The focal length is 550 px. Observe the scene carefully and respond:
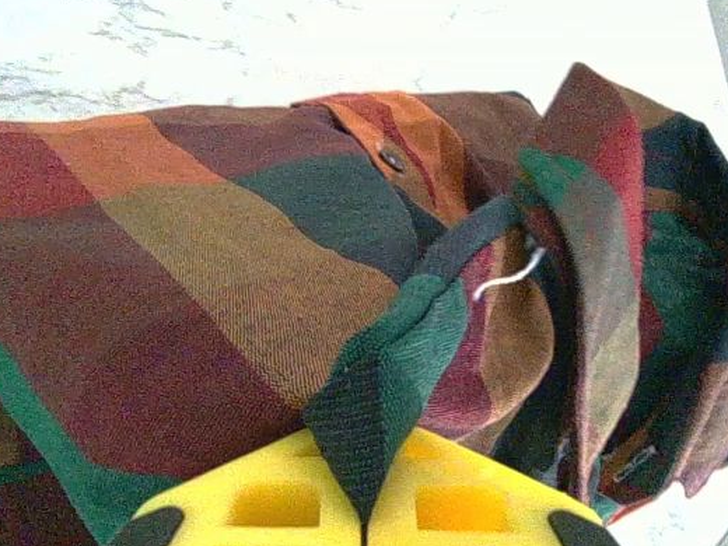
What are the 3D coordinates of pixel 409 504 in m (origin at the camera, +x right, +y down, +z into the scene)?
(0.006, 0.028, 0.066)

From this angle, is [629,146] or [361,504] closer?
[361,504]

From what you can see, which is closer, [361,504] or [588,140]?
[361,504]

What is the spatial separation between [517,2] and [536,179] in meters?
0.304

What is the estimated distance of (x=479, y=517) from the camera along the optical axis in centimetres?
7.1

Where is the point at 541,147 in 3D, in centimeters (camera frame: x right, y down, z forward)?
(4.8, -3.4, 14.9)

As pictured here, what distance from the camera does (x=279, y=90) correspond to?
0.271 meters

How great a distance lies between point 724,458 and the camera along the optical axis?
0.230 meters

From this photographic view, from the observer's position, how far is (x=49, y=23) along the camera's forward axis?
0.217 meters

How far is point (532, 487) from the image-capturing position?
2.73 inches

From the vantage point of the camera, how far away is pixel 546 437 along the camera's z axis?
0.493 feet

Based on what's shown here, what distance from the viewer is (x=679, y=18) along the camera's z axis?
51.7 centimetres

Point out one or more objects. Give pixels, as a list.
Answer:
- dark round button [392,160]
- shirt [193,272]

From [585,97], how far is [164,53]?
0.590ft

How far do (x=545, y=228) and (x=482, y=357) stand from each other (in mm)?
37

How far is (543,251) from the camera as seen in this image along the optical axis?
13.5 centimetres

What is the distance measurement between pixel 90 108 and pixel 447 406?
0.194 metres

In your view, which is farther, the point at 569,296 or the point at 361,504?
the point at 569,296
